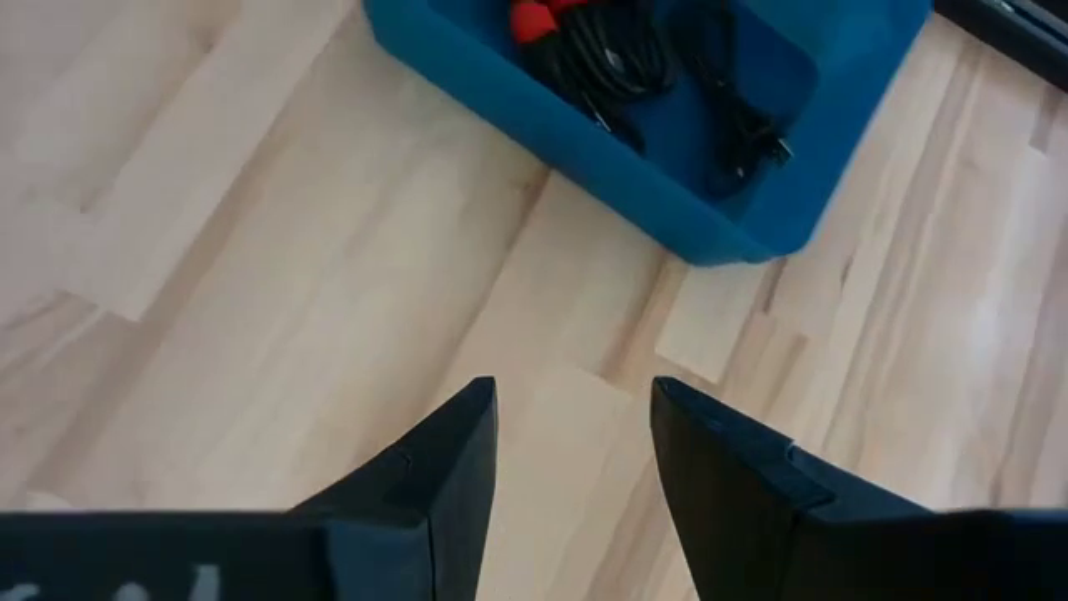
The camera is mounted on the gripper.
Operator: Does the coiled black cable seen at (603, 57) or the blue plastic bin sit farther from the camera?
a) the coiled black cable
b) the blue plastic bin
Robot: b
